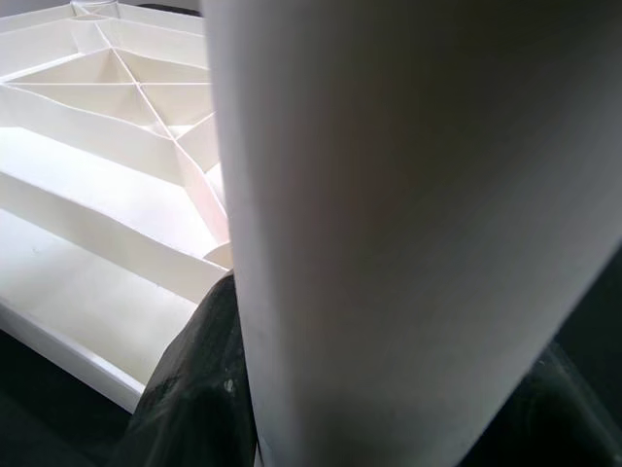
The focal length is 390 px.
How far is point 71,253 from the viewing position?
18.3 cm

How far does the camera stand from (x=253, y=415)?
0.064m

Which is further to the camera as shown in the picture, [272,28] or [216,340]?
[216,340]

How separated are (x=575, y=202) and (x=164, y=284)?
157 millimetres

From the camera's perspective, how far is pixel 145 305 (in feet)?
0.540

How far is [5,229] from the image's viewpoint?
19.1 centimetres

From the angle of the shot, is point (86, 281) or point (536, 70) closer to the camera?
point (536, 70)

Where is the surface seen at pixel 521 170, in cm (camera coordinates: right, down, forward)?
(2.3, -0.6, 4.3)

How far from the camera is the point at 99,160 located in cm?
23.8

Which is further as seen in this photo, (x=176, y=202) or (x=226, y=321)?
(x=176, y=202)

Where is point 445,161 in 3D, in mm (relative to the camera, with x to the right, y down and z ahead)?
(15, -7, 43)

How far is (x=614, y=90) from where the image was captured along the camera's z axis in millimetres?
39

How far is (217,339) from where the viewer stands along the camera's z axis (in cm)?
6.3

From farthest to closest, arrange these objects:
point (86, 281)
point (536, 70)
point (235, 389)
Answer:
point (86, 281) → point (235, 389) → point (536, 70)

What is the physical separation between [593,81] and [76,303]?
0.182 meters

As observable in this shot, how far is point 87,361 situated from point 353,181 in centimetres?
11.7

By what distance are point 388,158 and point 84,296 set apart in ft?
0.538

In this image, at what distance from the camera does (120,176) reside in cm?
22.7

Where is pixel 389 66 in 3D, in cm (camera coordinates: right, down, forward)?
(0.8, -1.6, 4.0)

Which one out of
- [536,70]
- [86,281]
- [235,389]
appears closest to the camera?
[536,70]

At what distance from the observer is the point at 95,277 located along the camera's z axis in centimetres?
17.3
